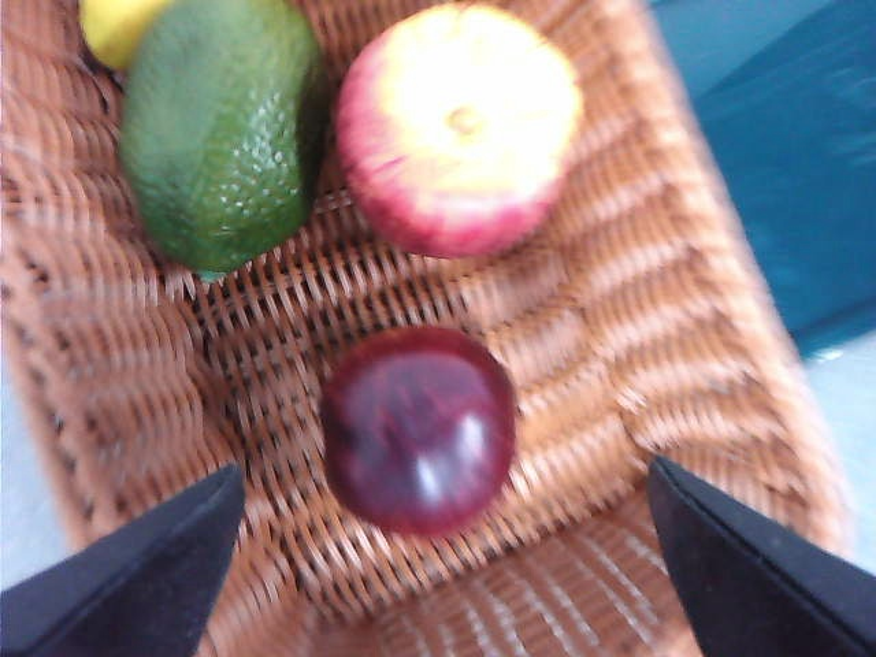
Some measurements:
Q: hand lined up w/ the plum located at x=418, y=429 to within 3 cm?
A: yes
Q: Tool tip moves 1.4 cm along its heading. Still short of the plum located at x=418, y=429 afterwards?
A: yes
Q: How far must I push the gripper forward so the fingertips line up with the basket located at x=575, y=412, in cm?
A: ~10 cm
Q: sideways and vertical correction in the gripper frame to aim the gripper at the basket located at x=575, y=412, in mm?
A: 46 mm to the right, 37 mm down
